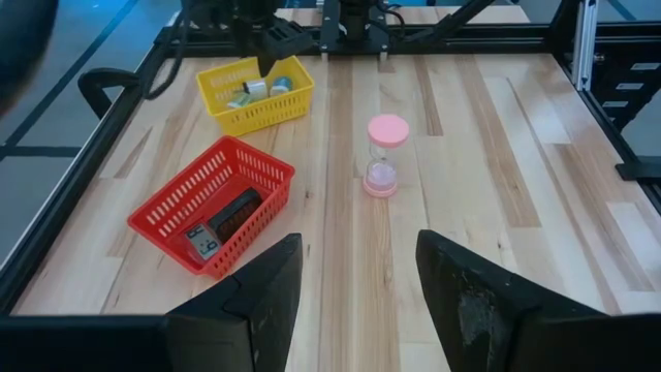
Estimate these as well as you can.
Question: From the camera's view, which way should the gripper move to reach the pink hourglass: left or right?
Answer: right

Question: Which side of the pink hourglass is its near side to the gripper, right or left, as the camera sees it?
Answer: left

